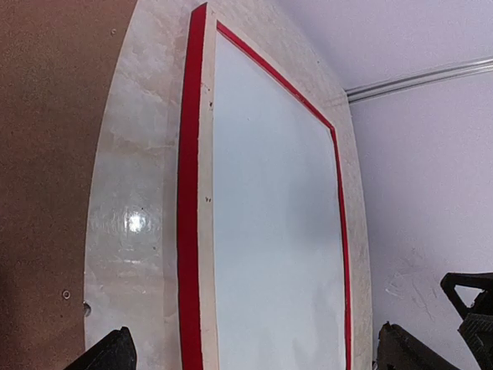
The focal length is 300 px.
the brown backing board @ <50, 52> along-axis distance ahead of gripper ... 9.0 centimeters
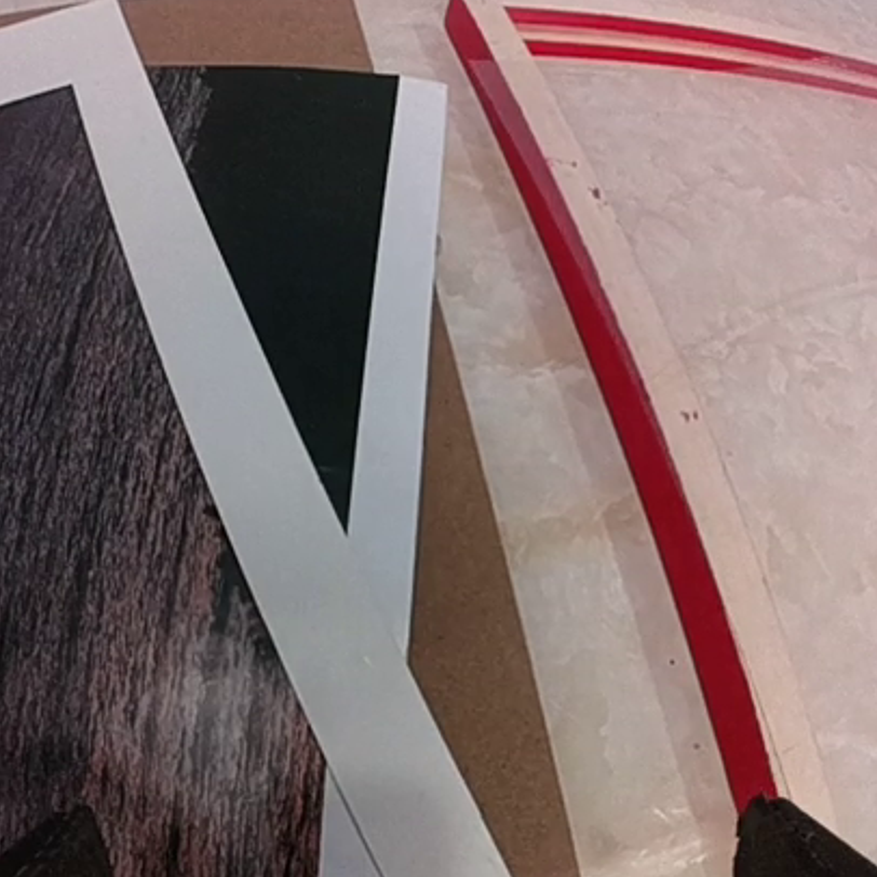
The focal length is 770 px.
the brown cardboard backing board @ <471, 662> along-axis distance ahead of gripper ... 7.4 centimeters
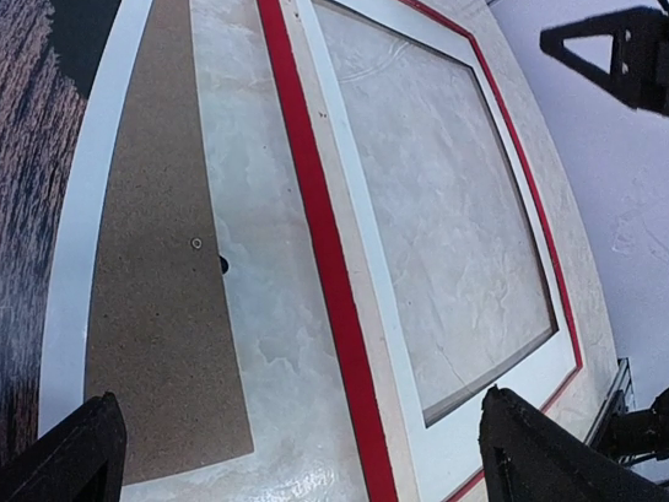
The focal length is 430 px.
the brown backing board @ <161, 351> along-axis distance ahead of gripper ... 5.2 centimeters
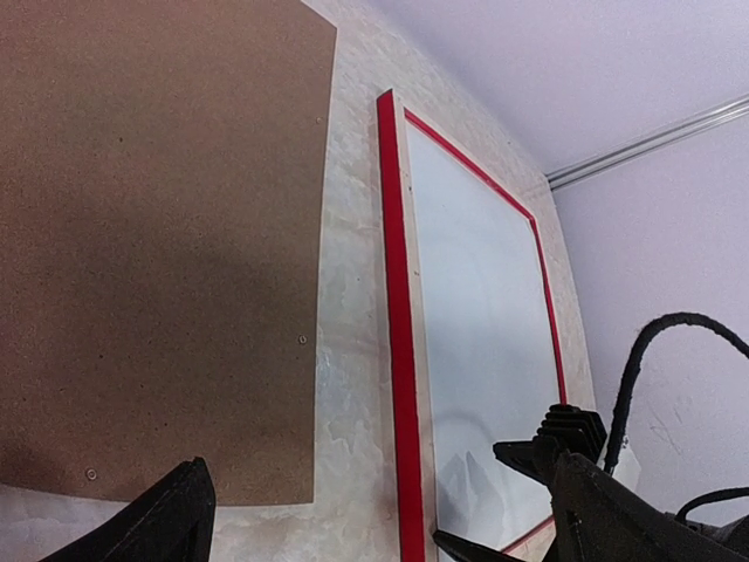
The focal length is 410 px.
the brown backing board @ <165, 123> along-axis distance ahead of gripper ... 15.4 centimeters
